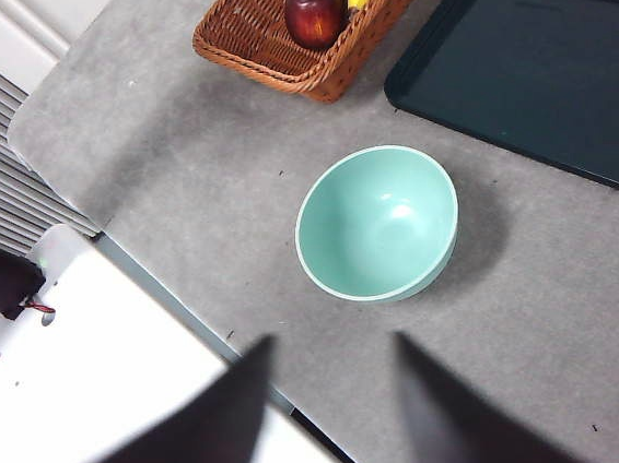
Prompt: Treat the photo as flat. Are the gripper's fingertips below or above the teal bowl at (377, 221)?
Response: Below.

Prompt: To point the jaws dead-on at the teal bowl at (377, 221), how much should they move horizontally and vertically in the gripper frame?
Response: Right: 37 mm, then down: 64 mm.

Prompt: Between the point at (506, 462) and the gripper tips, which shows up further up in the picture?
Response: The gripper tips.

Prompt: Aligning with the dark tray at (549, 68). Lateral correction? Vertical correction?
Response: Right: 174 mm, then up: 49 mm.

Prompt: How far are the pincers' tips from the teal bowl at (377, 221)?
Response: ~275 mm.

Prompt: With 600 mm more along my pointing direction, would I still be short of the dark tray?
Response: No.

